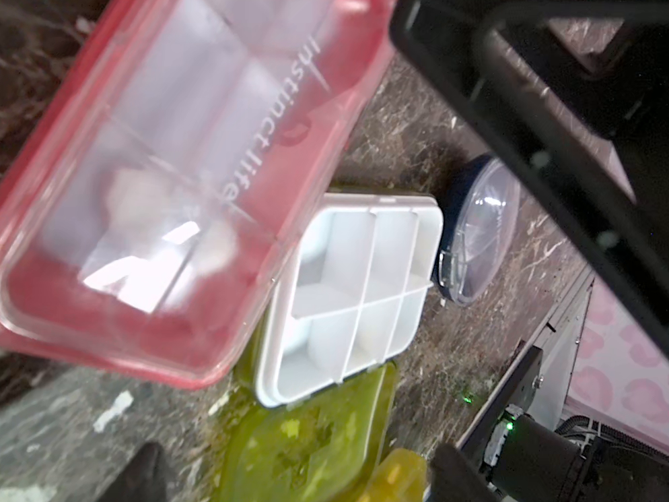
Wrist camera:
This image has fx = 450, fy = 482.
- the white tray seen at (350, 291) forward offset from the fingertips along the tool axis: 2.5 inches
- sideways move to the white tray: Right 0.7 inches
